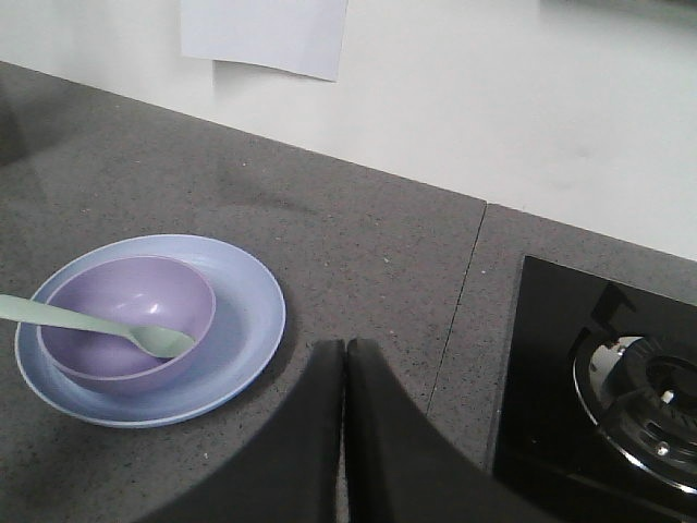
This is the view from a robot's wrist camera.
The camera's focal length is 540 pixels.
What's the depth to the spot at (455, 411), in mm? No need to be exact.
roughly 454 mm
does the spot at (453, 453) sit closer to the lens than the spot at (575, 214) does
Yes or no?
yes
Report the depth value at the spot at (320, 26). Give it in mm. No need to be exact.
roughly 658 mm
Report the depth value at the spot at (661, 74). Give it in mm. No need to be exact.
roughly 562 mm
depth of the spot at (440, 464)
Give it in mm. No need to be exact.
roughly 71 mm
camera to the spot at (451, 485) distance pls
Give it in mm. No need to be exact.
roughly 66 mm
How distant is the spot at (440, 464) from the spot at (455, 411), in mm? No need to be exact.
roughly 406 mm
